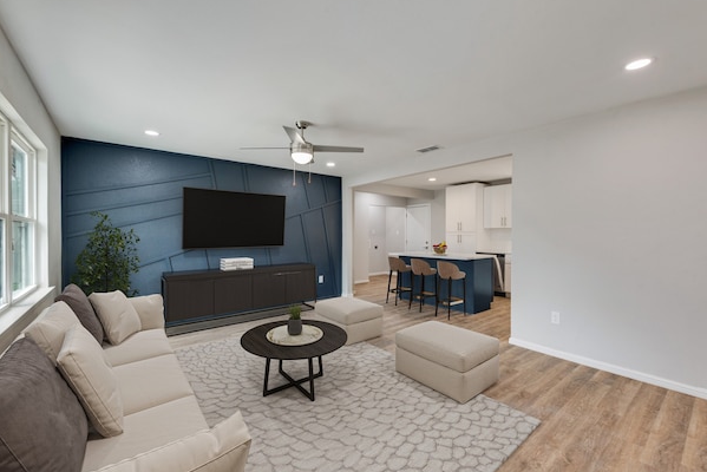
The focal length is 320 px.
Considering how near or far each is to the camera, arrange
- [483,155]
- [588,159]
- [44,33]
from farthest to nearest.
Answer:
[483,155] → [588,159] → [44,33]

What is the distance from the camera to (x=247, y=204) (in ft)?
16.7

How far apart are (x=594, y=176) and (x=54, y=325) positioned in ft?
13.5

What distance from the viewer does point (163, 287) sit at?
426cm

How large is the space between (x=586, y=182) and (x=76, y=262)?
5.63m

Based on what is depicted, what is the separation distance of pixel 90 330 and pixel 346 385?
1884 mm

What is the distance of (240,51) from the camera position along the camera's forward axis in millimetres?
2022

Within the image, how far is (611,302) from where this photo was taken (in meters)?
2.94

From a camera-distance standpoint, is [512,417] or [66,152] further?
[66,152]

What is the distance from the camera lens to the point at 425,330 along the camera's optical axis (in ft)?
9.28

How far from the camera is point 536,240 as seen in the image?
3.45 m

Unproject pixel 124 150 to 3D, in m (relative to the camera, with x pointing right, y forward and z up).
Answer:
(-3.00, 4.24, 1.12)

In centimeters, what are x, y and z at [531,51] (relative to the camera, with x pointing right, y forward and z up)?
(111, 199, 115)

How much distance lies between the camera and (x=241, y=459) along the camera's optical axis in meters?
0.83

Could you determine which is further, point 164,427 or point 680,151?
point 680,151

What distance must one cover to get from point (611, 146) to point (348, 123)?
2470 millimetres

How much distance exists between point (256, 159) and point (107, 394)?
4030 mm

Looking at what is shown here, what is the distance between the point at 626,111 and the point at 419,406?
3086 millimetres

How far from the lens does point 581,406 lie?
2.36 metres

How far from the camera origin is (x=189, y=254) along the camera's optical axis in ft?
15.5

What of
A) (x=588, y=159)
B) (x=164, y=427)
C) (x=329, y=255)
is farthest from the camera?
(x=329, y=255)

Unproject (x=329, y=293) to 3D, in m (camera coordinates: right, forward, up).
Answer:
(-0.46, 6.31, -1.12)
